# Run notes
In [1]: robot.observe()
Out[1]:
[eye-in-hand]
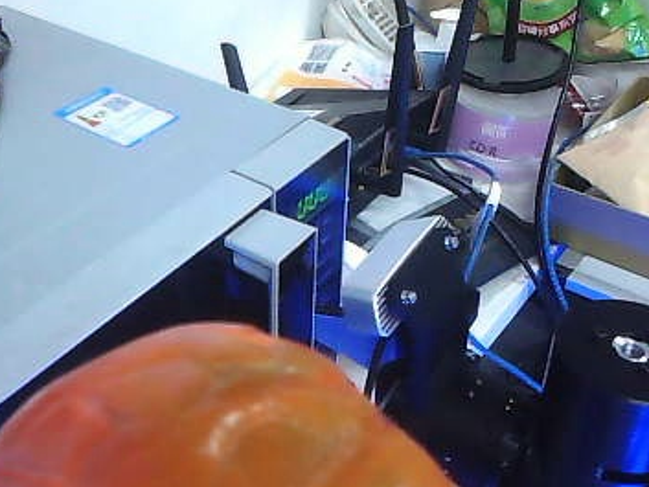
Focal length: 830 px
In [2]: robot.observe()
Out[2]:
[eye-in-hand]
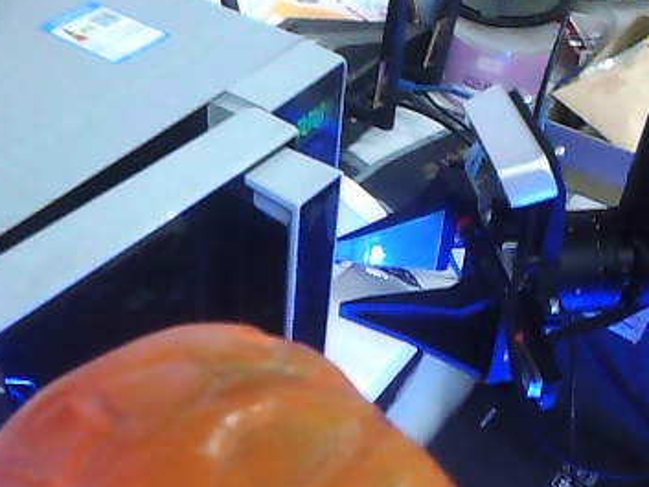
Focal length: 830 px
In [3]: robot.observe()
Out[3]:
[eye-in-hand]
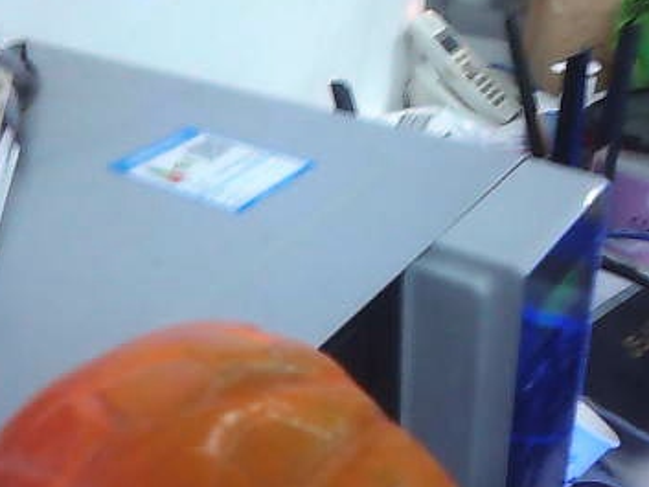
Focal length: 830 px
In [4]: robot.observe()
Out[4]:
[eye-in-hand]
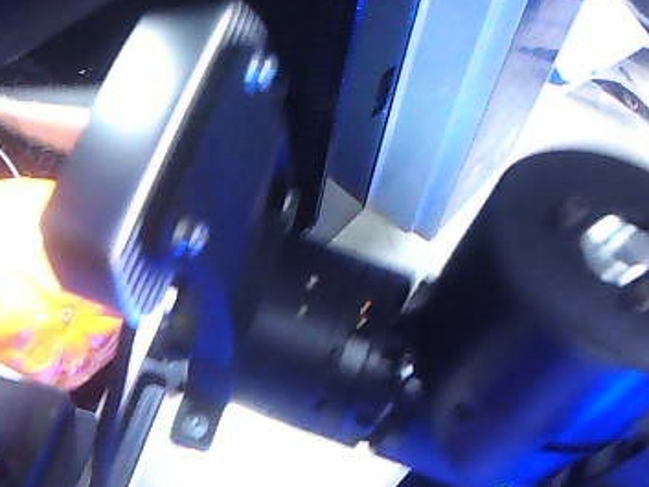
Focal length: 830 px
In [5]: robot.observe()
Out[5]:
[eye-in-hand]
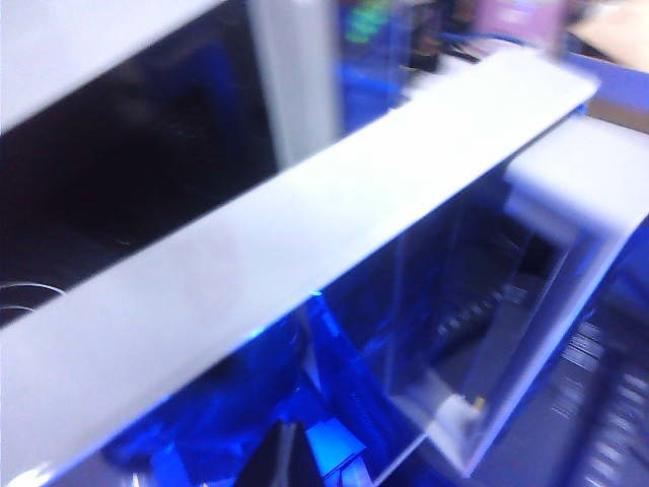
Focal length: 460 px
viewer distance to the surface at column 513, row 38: 61.2 cm
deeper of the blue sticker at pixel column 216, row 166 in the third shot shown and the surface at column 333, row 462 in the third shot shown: The blue sticker at pixel column 216, row 166 in the third shot shown
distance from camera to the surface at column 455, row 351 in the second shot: 44.4 cm
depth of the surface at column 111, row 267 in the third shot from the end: 24.7 cm
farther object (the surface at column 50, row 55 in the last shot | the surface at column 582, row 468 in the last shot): The surface at column 582, row 468 in the last shot
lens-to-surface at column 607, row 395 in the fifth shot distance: 58.5 cm
